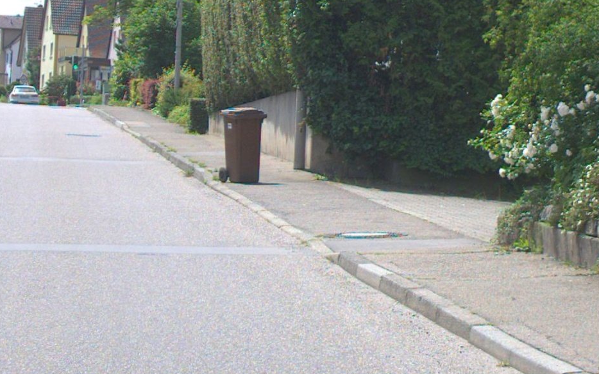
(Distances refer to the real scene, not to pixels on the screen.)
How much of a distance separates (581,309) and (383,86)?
1644 cm

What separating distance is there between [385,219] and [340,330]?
9.02 meters

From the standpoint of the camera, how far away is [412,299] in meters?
14.7

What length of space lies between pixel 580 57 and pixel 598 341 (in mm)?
5355

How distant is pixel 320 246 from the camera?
756 inches

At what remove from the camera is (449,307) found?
13.5m

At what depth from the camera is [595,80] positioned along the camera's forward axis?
1730 cm

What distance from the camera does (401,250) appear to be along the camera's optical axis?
18564 mm

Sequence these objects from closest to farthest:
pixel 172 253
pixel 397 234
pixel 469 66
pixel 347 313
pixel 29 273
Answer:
pixel 347 313
pixel 29 273
pixel 172 253
pixel 397 234
pixel 469 66

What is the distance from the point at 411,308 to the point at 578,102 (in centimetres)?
397

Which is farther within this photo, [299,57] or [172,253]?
[299,57]

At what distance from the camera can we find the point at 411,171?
1176 inches

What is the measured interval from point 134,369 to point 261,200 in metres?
13.7

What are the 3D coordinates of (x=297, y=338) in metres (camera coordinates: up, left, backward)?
(-0.87, 0.01, -12.78)

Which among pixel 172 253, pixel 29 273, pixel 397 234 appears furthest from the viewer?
pixel 397 234

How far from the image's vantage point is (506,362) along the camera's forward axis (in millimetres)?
11864

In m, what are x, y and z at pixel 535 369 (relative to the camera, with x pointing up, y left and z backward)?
(-0.92, -1.19, -11.20)

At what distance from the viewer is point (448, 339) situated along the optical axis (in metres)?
12.9

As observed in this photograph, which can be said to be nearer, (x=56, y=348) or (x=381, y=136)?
(x=56, y=348)

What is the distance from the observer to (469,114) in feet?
97.4

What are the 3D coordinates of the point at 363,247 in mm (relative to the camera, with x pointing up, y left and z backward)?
(-516, -550, -18985)

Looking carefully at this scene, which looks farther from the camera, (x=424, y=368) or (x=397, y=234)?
(x=397, y=234)

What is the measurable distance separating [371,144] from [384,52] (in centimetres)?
126
